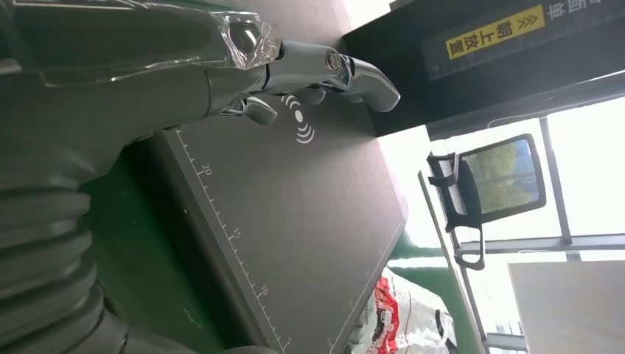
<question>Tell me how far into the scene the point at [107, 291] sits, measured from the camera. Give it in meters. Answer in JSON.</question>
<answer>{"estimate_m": 0.206}</answer>
